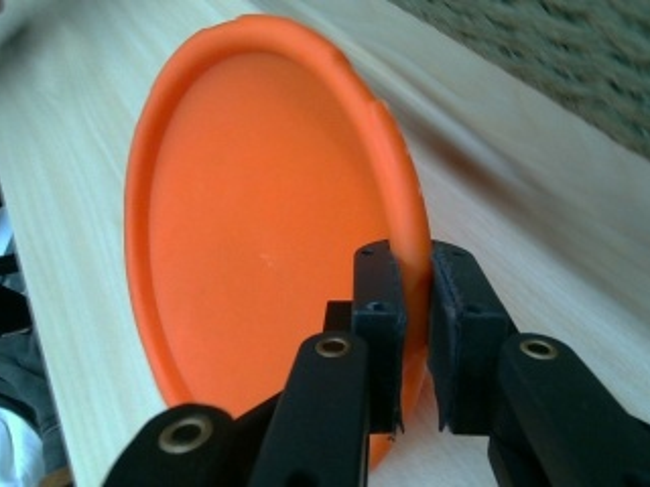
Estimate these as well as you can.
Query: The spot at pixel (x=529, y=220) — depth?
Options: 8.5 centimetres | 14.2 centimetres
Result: 14.2 centimetres
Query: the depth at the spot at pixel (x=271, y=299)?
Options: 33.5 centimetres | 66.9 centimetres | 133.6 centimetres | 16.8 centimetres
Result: 16.8 centimetres
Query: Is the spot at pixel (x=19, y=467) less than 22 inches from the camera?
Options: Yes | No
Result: Yes
